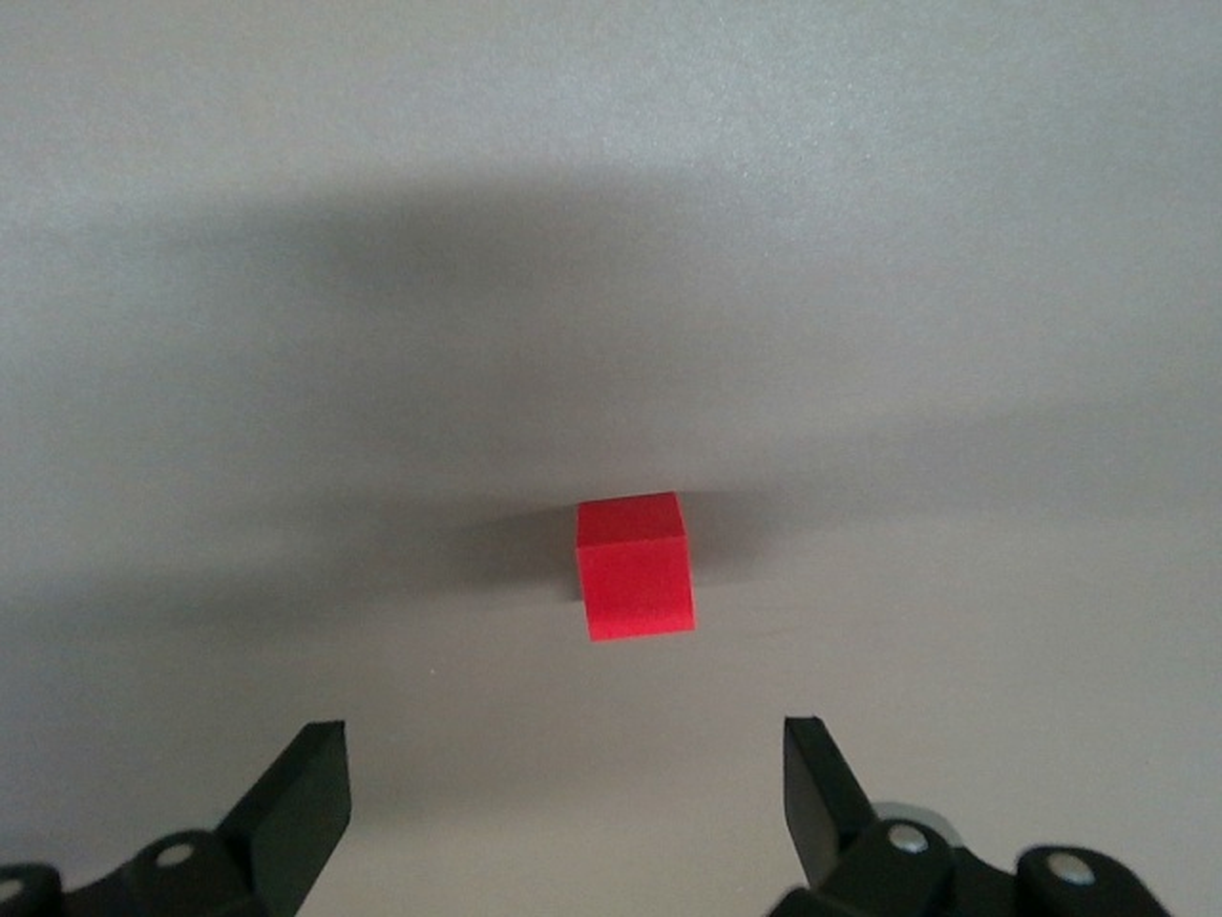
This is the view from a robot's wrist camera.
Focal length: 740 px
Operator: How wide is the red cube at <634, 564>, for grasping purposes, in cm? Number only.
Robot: 3.5
